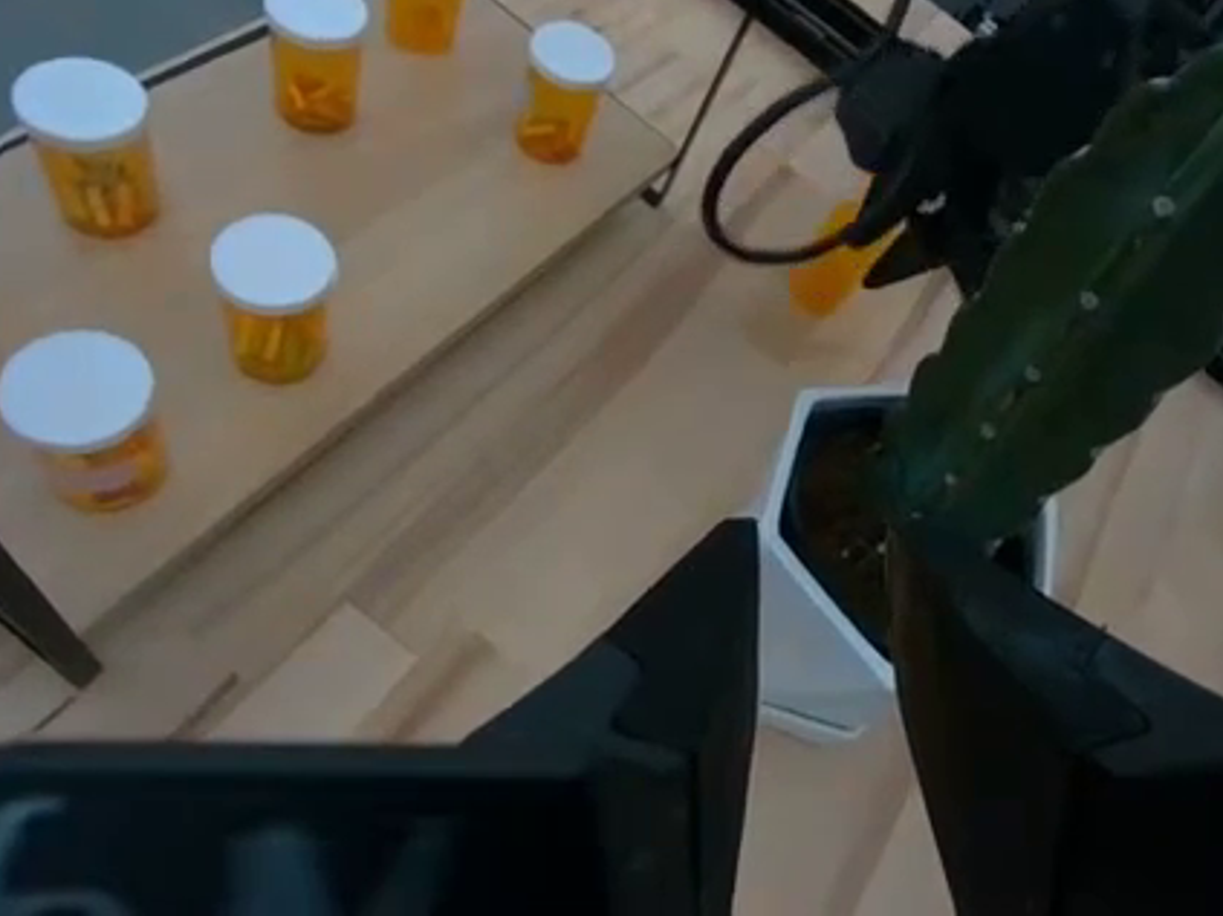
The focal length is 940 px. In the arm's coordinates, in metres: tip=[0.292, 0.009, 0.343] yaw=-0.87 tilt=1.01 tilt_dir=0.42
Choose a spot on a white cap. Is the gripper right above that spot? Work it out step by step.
White cap: at (79, 377)
Where the gripper would land: (431, 906)
Error right in the picture ≈ -0.160 m
Error up in the picture ≈ 0.141 m
Picture right, in the arm's axes = (cos(yaw), sin(yaw)) = (cos(-0.87), sin(-0.87)) = (0.645, -0.764)
Picture up, in the arm's axes = (-sin(yaw), cos(yaw)) = (0.764, 0.645)
Move = error right × picture right + error up × picture up = -0.160 × (0.645, -0.764) + 0.141 × (0.764, 0.645) = (0.005, 0.213) m
Target = tip + move = (0.292, 0.009) + (0.005, 0.213) = (0.297, 0.222) m
Length of the move = √(0.005² + 0.213²) = 0.213 m
Lined up (within 0.02 m)? 0.213 ≥ 0.02, so no
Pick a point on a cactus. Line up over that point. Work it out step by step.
Cactus: at (1143, 249)
Where the gripper would land: (431, 906)
Error right in the picture ≈ 0.114 m
Error up in the picture ≈ 0.125 m
Picture right, in the arm's axes = (cos(yaw), sin(yaw)) = (cos(-0.87), sin(-0.87)) = (0.645, -0.764)
Picture up, in the arm's axes = (-sin(yaw), cos(yaw)) = (0.764, 0.645)
Move = error right × picture right + error up × picture up = 0.114 × (0.645, -0.764) + 0.125 × (0.764, 0.645) = (0.169, -0.006) m
Target = tip + move = (0.292, 0.009) + (0.169, -0.006) = (0.461, 0.003) m
Length of the move = √(0.169² + (-0.006)²) = 0.169 m
Lined up to begin with (within 0.02 m)? 0.169 ≥ 0.02, so no
